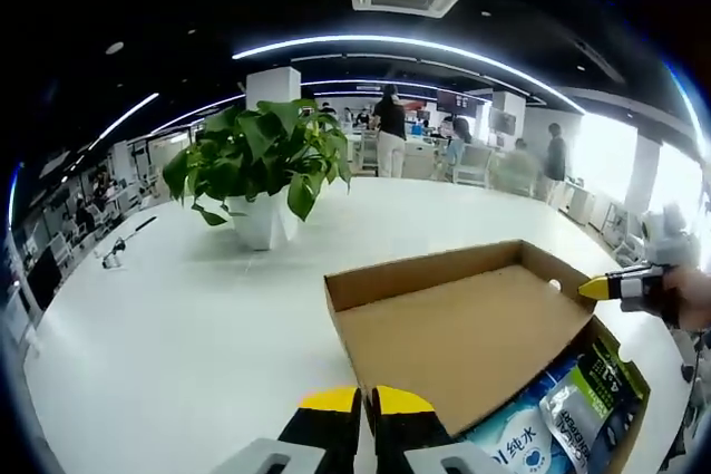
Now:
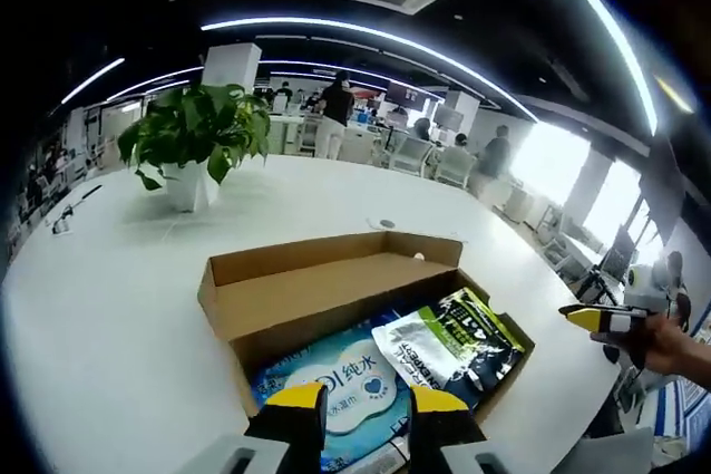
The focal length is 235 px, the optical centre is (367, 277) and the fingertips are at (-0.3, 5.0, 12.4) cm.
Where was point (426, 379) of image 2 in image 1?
[579, 444]
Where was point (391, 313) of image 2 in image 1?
[547, 378]
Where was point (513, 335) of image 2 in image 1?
[636, 383]
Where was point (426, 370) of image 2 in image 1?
[579, 436]
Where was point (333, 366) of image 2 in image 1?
[498, 444]
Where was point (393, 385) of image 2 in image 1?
[549, 453]
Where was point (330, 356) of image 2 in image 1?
[494, 433]
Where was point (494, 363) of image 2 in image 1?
[623, 415]
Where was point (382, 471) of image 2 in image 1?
out of view
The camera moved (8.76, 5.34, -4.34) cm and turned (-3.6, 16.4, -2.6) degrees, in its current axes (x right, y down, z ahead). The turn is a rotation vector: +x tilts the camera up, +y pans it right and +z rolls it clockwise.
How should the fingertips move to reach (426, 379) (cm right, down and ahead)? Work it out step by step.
In image 1: (579, 444)
Lens distortion: too large to triangulate
Depth: about 19.5 cm
Right of the camera: about 5.4 cm
Down from the camera: about 9.2 cm
Offset = (right, down, depth) - fingertips = (5.4, 9.2, 19.5) - (-0.3, 5.0, 12.4) = (5.7, 4.2, 7.1) cm
Is that point where the fingertips would close? no
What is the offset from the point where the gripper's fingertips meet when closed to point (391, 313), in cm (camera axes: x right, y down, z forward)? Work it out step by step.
In image 1: (547, 378)
Lens distortion: too large to triangulate
Depth: about 25.6 cm
Right of the camera = (x - centre x) * depth / focal length = (391 - 367) * 25.6 / 235 = 2.6 cm
Down from the camera = (y - centre y) * depth / focal length = (313 - 277) * 25.6 / 235 = 3.9 cm
Offset = (right, down, depth) - fingertips = (2.6, 3.9, 25.6) - (-0.3, 5.0, 12.4) = (2.9, -1.1, 13.2) cm
Is that point where the fingertips would close? no
